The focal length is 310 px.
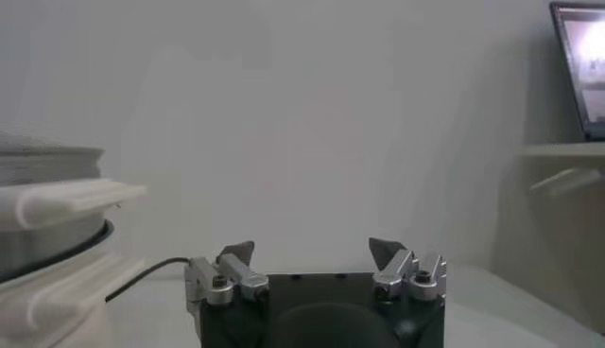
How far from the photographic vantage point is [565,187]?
52.3cm

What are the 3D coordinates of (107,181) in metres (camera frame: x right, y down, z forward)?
(-0.153, 0.001, 0.239)

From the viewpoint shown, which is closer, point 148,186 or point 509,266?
point 148,186

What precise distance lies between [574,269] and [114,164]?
2.920 ft

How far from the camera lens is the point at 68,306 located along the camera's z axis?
177 millimetres

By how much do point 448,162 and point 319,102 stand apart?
0.874 feet

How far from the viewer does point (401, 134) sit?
0.571 meters

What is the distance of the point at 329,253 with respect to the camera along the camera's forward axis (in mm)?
570

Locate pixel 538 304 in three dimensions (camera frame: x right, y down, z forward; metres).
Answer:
(0.325, 0.173, 0.428)

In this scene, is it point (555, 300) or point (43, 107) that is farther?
point (555, 300)

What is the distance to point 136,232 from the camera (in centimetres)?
52.9

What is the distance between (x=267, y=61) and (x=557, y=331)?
55.4cm

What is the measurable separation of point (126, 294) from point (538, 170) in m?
0.765

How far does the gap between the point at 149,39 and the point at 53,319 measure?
0.470 meters

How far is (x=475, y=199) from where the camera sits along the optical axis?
0.593m

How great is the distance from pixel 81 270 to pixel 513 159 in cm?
68.4

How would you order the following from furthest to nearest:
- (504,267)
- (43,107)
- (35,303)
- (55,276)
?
(504,267) > (43,107) > (55,276) > (35,303)

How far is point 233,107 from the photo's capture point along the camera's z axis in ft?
1.753

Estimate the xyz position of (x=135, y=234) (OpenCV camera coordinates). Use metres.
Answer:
(-0.289, 0.095, 0.529)

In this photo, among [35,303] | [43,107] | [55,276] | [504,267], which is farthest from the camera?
[504,267]

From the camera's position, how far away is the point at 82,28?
50.0cm

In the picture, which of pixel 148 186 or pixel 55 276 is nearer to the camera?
pixel 55 276

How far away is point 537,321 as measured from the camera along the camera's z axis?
0.385 meters
